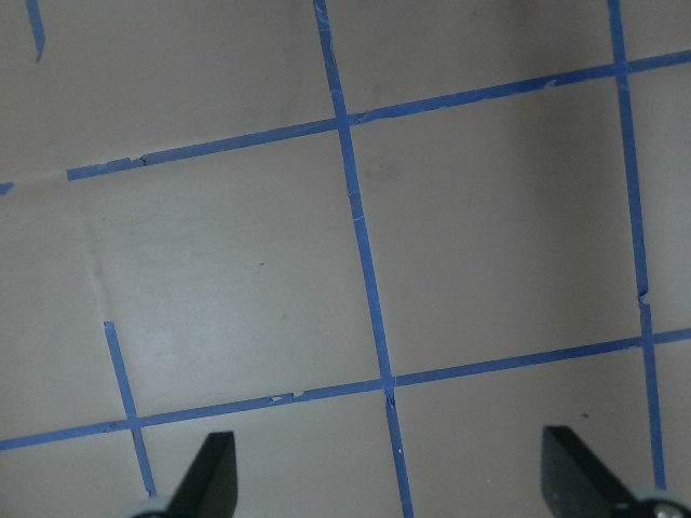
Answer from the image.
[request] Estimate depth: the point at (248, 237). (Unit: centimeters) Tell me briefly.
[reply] The point at (248, 237) is at a depth of 44.8 cm.
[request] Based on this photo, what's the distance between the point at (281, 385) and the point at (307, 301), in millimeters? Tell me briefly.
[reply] distance from the point at (281, 385) to the point at (307, 301) is roughly 85 mm
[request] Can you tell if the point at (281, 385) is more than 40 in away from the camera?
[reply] No
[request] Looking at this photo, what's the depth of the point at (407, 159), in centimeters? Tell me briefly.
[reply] From where the picture was taken, the point at (407, 159) is about 43.4 cm away.
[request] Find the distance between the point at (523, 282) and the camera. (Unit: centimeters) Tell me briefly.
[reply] Looking through the camera, the point at (523, 282) is about 44.7 cm away.
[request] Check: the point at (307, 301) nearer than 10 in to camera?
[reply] No
